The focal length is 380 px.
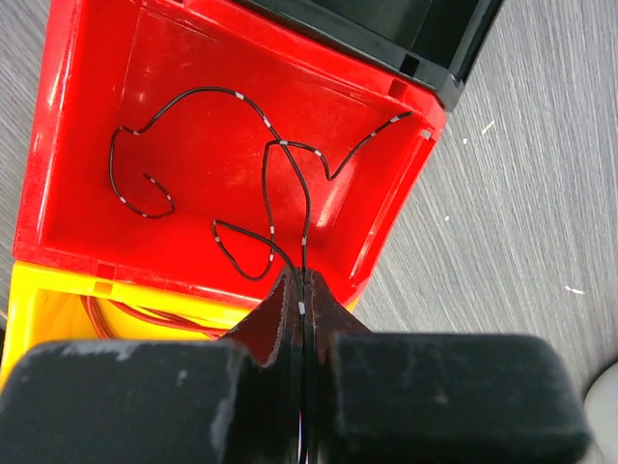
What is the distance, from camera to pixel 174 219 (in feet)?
0.724

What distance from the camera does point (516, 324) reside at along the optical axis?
1.095 ft

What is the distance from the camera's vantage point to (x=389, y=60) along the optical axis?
0.145 metres

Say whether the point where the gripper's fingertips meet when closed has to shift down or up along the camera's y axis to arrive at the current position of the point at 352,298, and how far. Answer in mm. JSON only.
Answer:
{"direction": "down", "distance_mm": 20}

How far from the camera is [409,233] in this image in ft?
0.896

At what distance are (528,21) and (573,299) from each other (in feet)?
0.782

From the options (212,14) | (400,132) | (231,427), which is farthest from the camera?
(400,132)

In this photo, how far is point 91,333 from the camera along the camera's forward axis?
256 millimetres

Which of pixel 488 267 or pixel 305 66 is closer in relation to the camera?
pixel 305 66

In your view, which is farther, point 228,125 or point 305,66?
point 228,125

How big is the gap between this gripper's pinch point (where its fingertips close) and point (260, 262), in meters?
0.070

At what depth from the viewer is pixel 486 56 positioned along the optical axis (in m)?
0.231

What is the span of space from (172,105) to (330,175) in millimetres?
101

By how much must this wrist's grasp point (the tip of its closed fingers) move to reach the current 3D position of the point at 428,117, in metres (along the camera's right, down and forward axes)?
(0.054, -0.068, 0.013)

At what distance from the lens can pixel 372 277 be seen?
0.928 feet

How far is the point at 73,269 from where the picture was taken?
0.155 meters

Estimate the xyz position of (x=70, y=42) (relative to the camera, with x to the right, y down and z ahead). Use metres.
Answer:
(-0.079, -0.064, 0.124)

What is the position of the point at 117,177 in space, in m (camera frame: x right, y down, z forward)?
(-0.110, -0.032, 0.214)

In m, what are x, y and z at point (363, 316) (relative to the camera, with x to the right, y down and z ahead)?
(0.042, 0.064, 0.296)

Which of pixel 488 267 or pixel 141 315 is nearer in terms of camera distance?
pixel 141 315

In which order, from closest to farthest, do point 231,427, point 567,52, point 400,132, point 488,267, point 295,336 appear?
1. point 231,427
2. point 295,336
3. point 400,132
4. point 567,52
5. point 488,267

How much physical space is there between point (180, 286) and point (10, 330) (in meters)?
0.074

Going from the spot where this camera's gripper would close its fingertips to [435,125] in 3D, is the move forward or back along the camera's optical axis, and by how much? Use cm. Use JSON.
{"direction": "forward", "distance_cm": 3.6}

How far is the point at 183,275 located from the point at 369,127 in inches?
5.52

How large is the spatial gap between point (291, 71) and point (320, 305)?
154 mm

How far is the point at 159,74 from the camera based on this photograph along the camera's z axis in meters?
0.199
